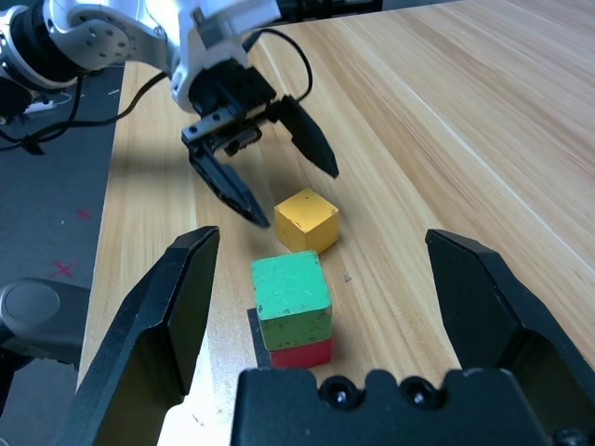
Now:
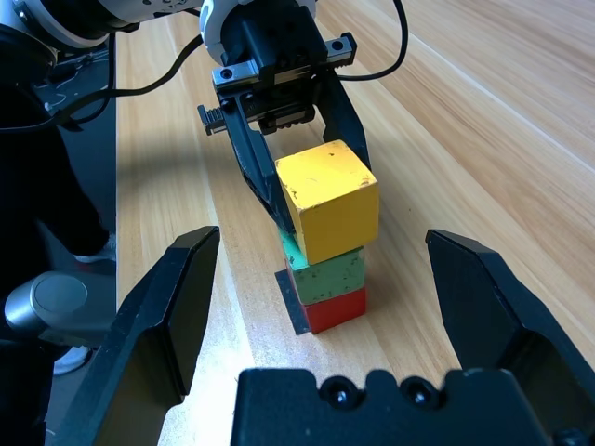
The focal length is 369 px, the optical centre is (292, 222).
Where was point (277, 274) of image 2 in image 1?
[249, 311]
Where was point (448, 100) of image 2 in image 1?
[434, 157]
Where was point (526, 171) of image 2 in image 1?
[499, 236]
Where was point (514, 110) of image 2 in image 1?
[495, 174]
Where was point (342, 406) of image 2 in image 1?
on the gripper
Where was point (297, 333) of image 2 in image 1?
hidden
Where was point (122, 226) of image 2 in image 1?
[103, 244]
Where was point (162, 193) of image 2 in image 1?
[147, 216]
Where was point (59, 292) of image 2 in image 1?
[31, 300]
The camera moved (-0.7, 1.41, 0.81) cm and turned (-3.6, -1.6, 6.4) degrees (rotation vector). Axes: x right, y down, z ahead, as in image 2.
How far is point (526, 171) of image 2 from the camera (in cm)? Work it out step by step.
Match in image 1: (499, 236)
Lens distortion: small
Corrected for the turn = (499, 236) rotated by (3.6, 1.6, -6.4) degrees = (512, 189)
Disparity in y = 189 - 171 = 18 px
Pixels from centre = 189 - 222 = -33 px
Depth = (focal length × move down - pixels from centre × move ahead) / disparity = (369 × 1.41 - (-33) × 0.81) / 18 = (520.29 - (-26.73)) / 18 = 547.02 / 18 = 30.4 cm
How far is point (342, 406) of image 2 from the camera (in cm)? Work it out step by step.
Match in image 1: it moves with the camera, so can't triangulate
Depth ≈ 6.0 cm
